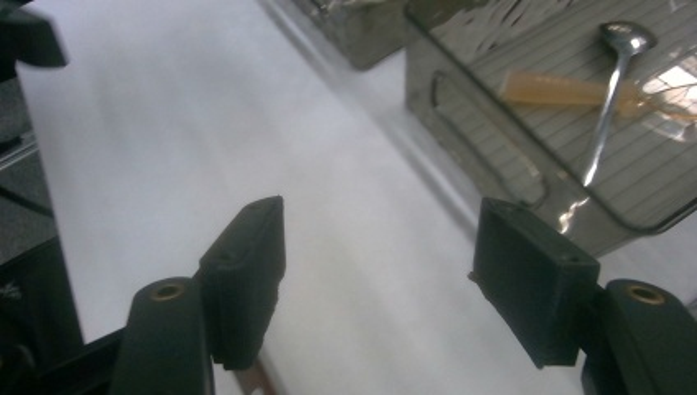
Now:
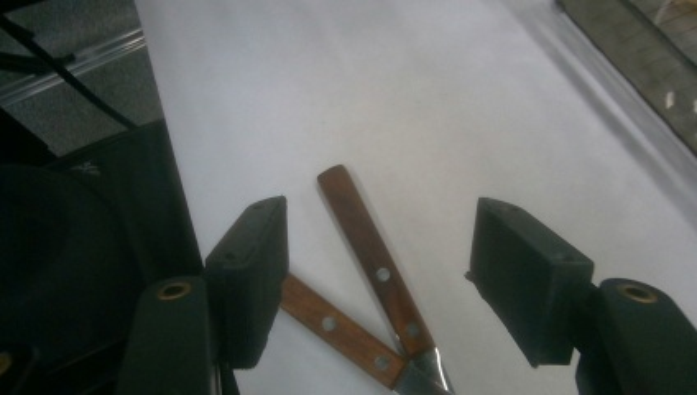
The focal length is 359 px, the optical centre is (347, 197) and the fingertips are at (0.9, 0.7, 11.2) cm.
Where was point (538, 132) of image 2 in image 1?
[395, 231]
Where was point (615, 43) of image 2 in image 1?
[457, 139]
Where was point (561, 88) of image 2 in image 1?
[414, 186]
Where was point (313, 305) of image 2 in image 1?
out of view
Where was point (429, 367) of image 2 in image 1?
out of view
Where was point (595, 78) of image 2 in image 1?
[443, 174]
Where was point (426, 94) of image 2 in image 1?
[300, 202]
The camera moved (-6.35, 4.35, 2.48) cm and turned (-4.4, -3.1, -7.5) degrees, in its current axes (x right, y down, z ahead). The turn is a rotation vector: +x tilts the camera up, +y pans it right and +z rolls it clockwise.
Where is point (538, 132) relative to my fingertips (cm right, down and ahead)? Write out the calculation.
Same point in image 1: (395, 231)
Lens distortion: small
With the camera's turn undone = (395, 231) rotated by (4.4, 3.1, 7.5) degrees = (412, 211)
Disparity in x = 412 − 538 = -126 px
Pixels from centre = 412 − 347 = 65 px
Depth = (focal length × move right − pixels from centre × move ahead) / disparity = (359 × (-6.35) − 65 × 2.48) / (-126) = (-2279.65 − 161.2) / (-126) = -2440.85 / (-126) = 19.4 cm
Right of the camera = (x − centre x) × depth / focal length = (538 − 347) × 19.4 / 359 = 10.3 cm
Down from the camera = (y − centre y) × depth / focal length = (132 − 197) × 19.4 / 359 = -3.5 cm
Offset = (right, down, depth) − fingertips = (10.3, -3.5, 19.4) − (0.9, 0.7, 11.2) = (9.4, -4.2, 8.2) cm
Between the fingers? no
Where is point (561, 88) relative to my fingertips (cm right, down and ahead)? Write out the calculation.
Same point in image 1: (414, 186)
Lens distortion: small
With the camera's turn undone = (414, 186) rotated by (4.4, 3.1, 7.5) degrees = (437, 168)
Disparity in x = 437 − 561 = -124 px
Pixels from centre = 437 − 347 = 90 px
Depth = (focal length × move right − pixels from centre × move ahead) / disparity = (359 × (-6.35) − 90 × 2.48) / (-124) = (-2279.65 − 223.2) / (-124) = -2502.85 / (-124) = 20.2 cm
Right of the camera = (x − centre x) × depth / focal length = (561 − 347) × 20.2 / 359 = 12.0 cm
Down from the camera = (y − centre y) × depth / focal length = (88 − 197) × 20.2 / 359 = -6.1 cm
Offset = (right, down, depth) − fingertips = (12.0, -6.1, 20.2) − (0.9, 0.7, 11.2) = (11.1, -6.8, 9.0) cm
Between the fingers? no
